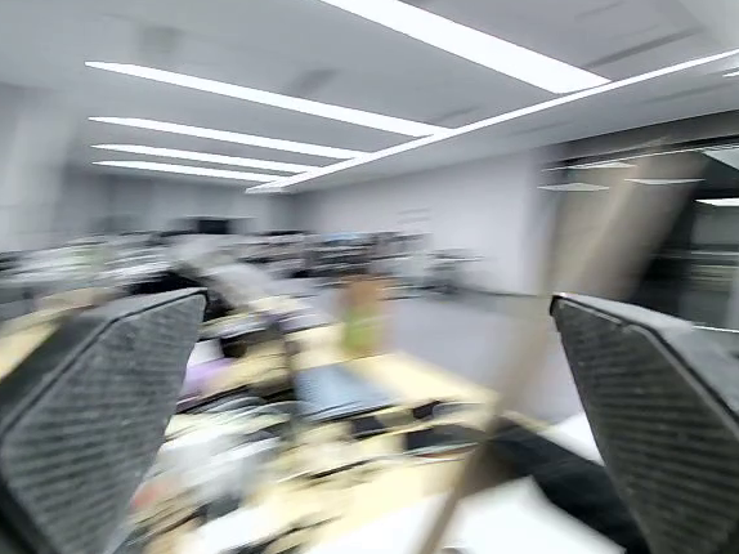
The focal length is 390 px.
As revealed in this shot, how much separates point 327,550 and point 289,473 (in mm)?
201

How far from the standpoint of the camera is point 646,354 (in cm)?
6.1

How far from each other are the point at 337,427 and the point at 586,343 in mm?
854

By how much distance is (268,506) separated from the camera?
2.006 ft

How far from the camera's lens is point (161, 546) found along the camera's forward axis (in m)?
0.522

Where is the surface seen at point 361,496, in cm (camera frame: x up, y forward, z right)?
(-36.6, 63.9, -1.4)

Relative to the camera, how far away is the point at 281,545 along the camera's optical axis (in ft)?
1.708

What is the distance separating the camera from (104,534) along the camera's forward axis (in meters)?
0.060

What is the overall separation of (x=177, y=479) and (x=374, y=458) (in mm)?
342

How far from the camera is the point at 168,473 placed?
1.904 ft

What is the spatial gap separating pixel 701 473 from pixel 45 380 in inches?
3.50

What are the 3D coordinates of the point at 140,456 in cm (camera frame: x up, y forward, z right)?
(-3.2, 6.9, -4.0)

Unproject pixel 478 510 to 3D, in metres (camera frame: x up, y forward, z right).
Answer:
(-0.365, 0.594, 0.170)

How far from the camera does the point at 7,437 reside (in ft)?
0.151

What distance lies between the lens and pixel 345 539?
0.534 m

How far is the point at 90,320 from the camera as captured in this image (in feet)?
0.211

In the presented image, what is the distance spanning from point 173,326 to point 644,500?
0.089m

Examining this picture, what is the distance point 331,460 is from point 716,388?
0.772m
